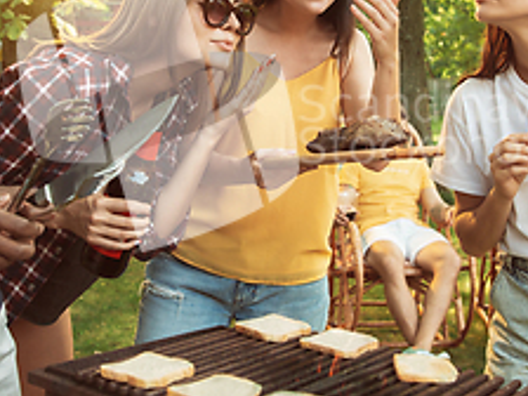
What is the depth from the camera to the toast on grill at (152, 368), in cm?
198.5
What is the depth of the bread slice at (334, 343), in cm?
225.0
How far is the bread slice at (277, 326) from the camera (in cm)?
242.4
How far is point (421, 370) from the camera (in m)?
2.037
